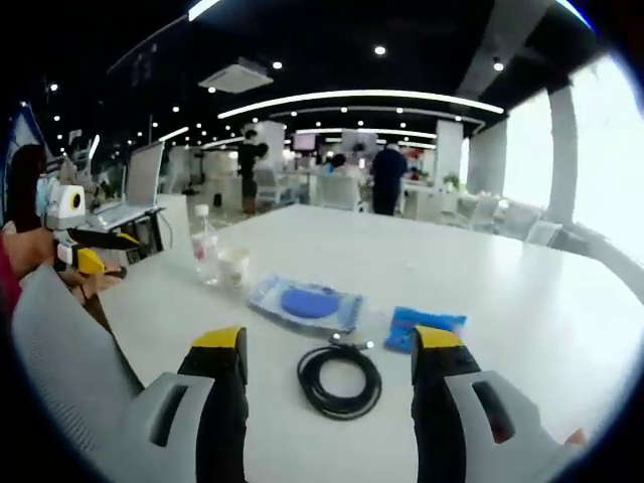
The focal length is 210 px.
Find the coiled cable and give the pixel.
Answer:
[339, 379]

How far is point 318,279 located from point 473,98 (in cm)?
469.3

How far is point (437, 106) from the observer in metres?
3.908

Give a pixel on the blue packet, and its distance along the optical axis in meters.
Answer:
[425, 321], 0.303 meters

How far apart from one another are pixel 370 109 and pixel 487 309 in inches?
215.75

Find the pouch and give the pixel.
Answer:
(303,302)

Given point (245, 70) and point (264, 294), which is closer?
point (264, 294)

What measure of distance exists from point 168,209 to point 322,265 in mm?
1889

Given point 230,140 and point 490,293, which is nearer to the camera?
point 490,293

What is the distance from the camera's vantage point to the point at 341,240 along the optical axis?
748mm

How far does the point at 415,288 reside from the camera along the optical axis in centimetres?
45.8

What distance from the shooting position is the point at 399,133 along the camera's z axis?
523.0 centimetres

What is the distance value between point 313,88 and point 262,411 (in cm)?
476.7

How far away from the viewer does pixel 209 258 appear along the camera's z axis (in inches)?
16.26

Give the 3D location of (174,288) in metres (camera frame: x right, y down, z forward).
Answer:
(-0.351, 0.117, 0.393)

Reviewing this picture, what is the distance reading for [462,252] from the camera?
2.228 ft

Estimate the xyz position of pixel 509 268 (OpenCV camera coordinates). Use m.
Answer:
(0.641, 0.107, 0.540)

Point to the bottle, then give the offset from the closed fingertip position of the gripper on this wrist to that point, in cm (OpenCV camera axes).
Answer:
(204, 245), offset (-26.8, -4.0, 27.1)

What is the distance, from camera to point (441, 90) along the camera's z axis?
293.6 centimetres

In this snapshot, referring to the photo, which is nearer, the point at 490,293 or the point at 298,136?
the point at 490,293

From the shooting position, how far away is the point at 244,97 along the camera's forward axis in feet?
12.531
